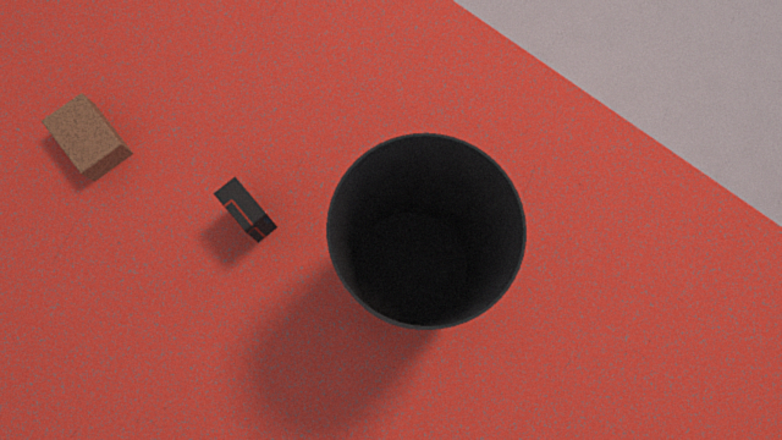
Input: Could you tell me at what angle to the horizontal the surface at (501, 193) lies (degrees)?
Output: 89 deg
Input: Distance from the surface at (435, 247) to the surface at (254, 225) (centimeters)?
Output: 14.3 cm
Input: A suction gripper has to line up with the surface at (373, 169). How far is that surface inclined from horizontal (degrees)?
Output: 88 deg
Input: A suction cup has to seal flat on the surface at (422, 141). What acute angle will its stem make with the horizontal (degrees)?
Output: 3 deg
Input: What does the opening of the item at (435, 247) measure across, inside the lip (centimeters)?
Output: 10.3 cm
